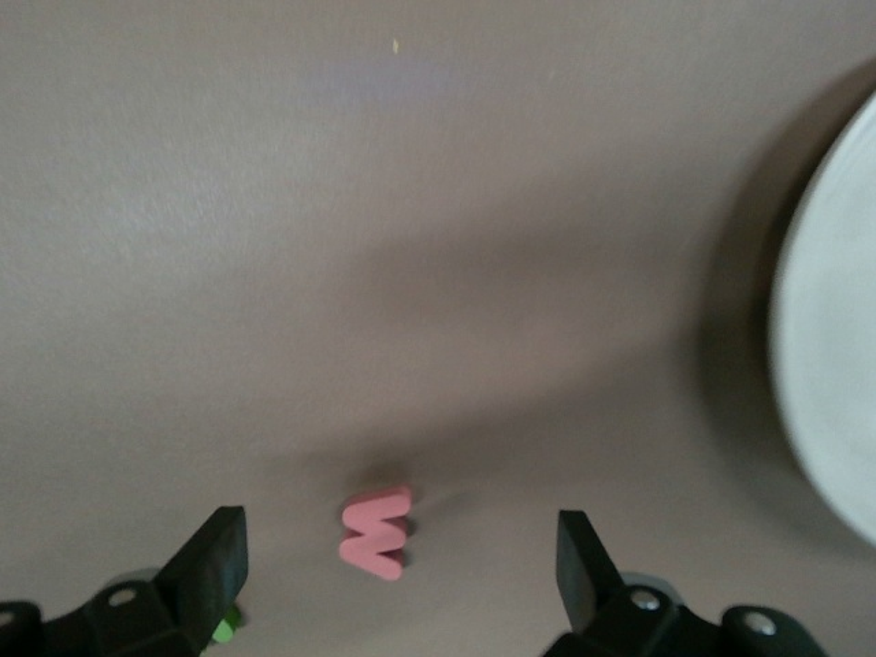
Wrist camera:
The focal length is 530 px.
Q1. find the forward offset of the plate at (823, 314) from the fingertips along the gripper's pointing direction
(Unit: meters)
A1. 0.022

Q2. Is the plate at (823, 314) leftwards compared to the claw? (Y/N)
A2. N

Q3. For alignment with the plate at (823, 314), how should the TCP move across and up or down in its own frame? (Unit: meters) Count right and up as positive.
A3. (0.142, 0.063)

